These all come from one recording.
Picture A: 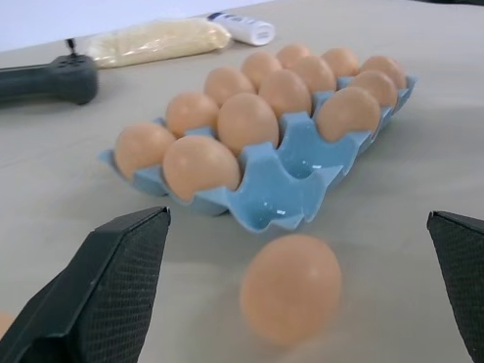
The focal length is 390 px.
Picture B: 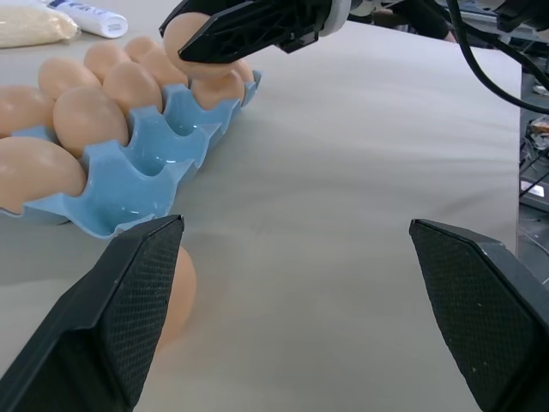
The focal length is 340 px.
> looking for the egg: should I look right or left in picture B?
left
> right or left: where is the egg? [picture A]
right
